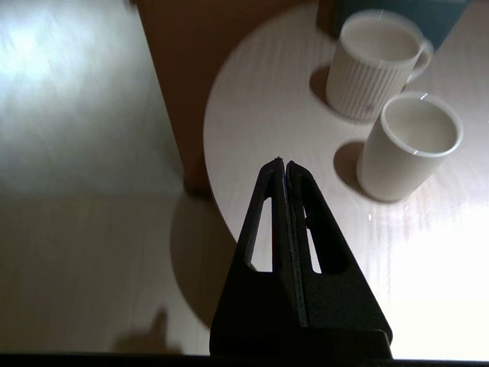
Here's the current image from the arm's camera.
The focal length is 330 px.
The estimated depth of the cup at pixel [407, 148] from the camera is 29.5 centimeters.
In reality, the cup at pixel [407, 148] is 7.4 centimeters wide.
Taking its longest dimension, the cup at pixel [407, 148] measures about 11.6 centimeters.
